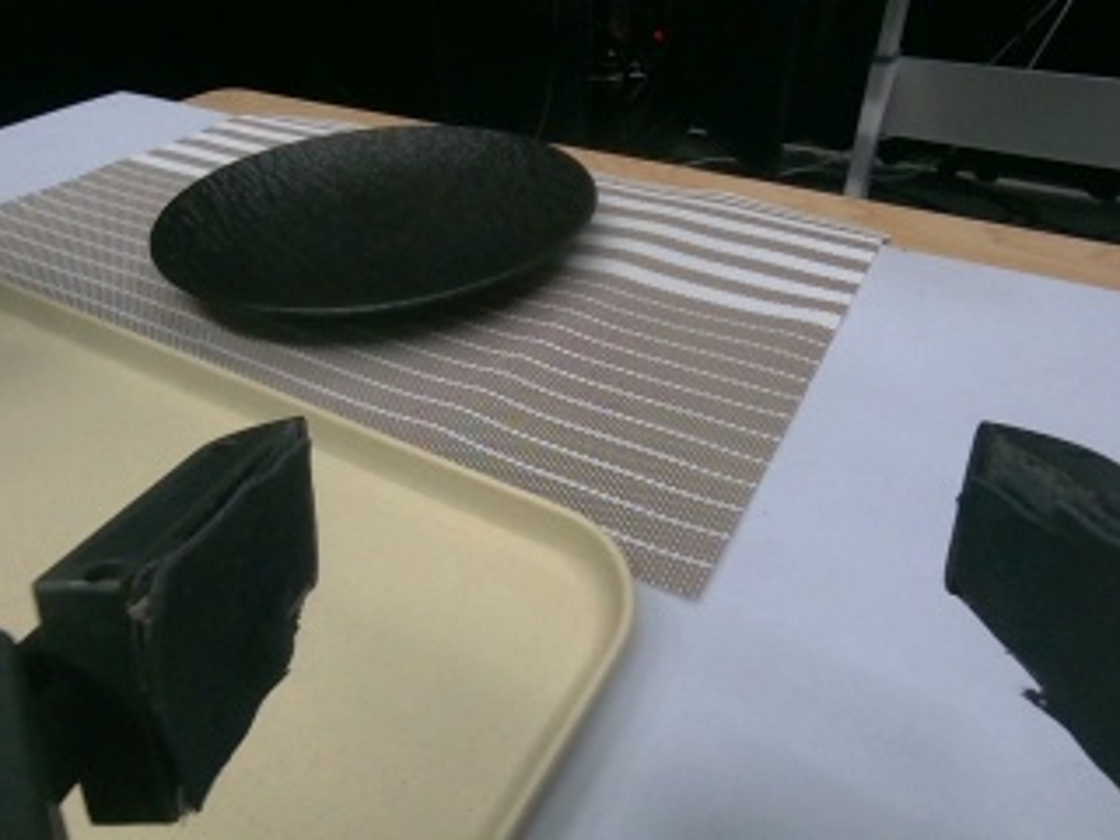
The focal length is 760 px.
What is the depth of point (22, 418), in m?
0.27
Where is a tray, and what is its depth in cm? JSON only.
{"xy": [1, 428], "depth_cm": 27.0}
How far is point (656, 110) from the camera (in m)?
1.93
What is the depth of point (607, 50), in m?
1.79
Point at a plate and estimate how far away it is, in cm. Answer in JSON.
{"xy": [372, 218], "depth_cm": 38.4}
